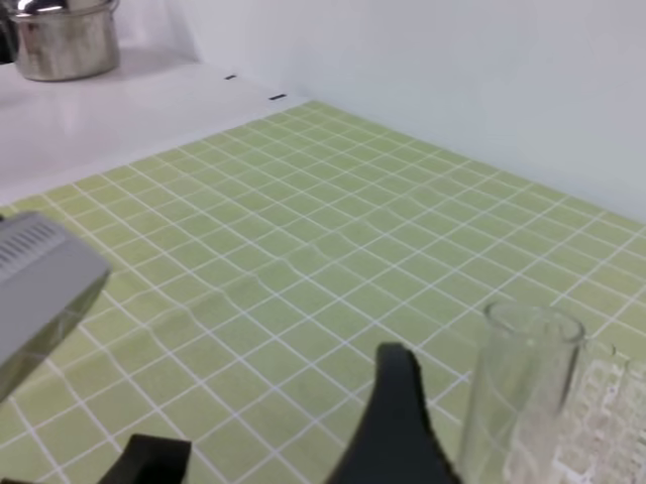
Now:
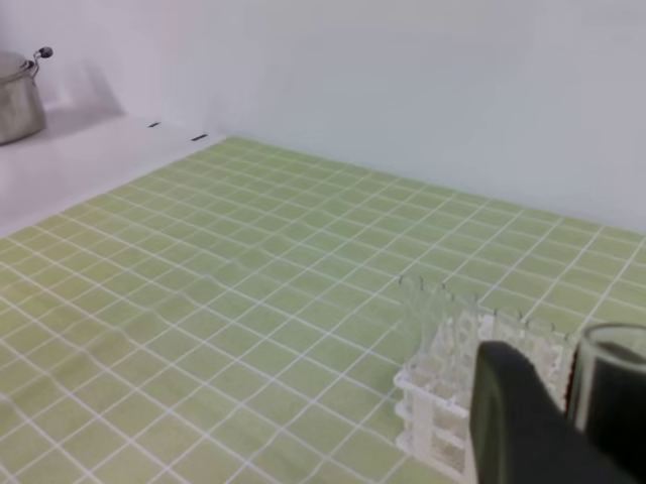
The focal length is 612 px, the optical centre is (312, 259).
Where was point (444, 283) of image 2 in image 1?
[555, 305]
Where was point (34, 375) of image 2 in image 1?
[91, 349]
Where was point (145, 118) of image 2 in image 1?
[222, 69]
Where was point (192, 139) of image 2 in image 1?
[270, 98]
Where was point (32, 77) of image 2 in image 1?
[111, 11]
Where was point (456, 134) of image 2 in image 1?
[577, 132]
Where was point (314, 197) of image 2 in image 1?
[402, 181]
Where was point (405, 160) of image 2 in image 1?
[509, 153]
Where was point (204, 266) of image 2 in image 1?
[279, 247]
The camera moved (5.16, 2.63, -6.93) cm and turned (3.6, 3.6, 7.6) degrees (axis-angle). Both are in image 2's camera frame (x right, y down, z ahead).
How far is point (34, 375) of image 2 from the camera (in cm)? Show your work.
In image 1: (91, 349)
Lens distortion: small
Corrected for the turn = (91, 349) rotated by (-3.6, -3.6, -7.6) degrees = (60, 424)
Parallax in y = 424 - 375 = 49 px
Pixels from centre = 424 - 259 = 165 px
Depth = (focal length · move down - pixels from centre · move ahead) / parallax = (612 · 2.63 - 165 · (-6.93)) / 49 = (1609.56 - (-1143.45)) / 49 = 2753.01 / 49 = 56.2 cm
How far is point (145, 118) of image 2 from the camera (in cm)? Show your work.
In image 1: (222, 69)
Lens distortion: small
Corrected for the turn = (222, 69) rotated by (-3.6, -3.6, -7.6) degrees = (162, 124)
Parallax in x = 162 - 145 = 17 px
Pixels from centre = 162 - 312 = -150 px
Depth = (focal length · move right - pixels from centre · move ahead) / parallax = (612 · 5.16 - (-150) · (-6.93)) / 17 = (3157.92 - 1039.5) / 17 = 2118.42 / 17 = 124.6 cm
